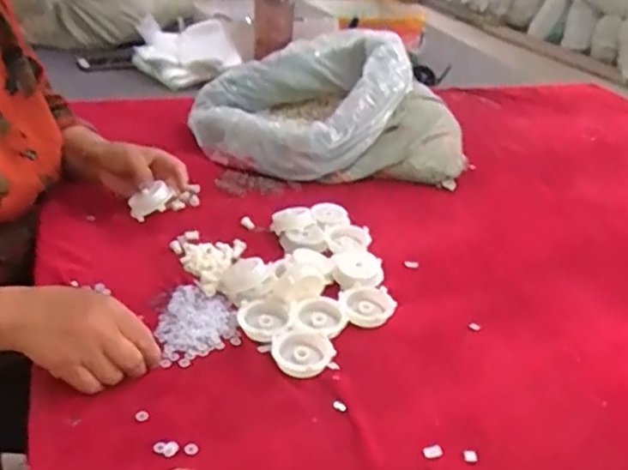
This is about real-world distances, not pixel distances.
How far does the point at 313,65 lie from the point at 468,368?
647 mm

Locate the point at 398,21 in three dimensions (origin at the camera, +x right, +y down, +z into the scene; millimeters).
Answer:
(216, -547, 1576)

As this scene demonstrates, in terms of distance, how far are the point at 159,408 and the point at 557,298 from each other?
0.468 m

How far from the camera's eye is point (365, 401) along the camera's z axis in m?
0.561

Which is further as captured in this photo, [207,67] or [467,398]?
[207,67]

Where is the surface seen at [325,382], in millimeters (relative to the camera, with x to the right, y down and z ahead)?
(11, 138, 578)

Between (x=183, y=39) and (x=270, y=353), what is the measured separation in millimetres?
937

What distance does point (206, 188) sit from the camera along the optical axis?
0.894 m

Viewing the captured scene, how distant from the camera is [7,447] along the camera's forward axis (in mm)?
797

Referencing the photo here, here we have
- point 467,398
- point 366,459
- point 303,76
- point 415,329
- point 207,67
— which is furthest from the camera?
point 207,67

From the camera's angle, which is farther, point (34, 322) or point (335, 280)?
point (335, 280)

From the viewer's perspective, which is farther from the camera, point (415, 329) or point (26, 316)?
point (415, 329)

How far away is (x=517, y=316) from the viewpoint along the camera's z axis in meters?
0.691

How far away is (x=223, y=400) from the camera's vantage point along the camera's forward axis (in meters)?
0.537

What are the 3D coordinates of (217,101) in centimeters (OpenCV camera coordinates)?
(-16.0, -22.1, 102.3)

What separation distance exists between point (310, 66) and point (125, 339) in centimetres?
68.8

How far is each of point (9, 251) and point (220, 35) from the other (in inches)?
31.30

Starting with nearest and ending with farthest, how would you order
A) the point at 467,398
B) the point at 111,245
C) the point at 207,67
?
the point at 467,398 → the point at 111,245 → the point at 207,67

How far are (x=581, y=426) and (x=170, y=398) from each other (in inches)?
14.64

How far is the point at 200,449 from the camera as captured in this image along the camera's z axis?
50.3 centimetres

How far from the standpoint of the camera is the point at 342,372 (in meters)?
0.588

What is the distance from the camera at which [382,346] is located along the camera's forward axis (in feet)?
2.036

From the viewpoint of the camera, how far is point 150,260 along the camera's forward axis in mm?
729
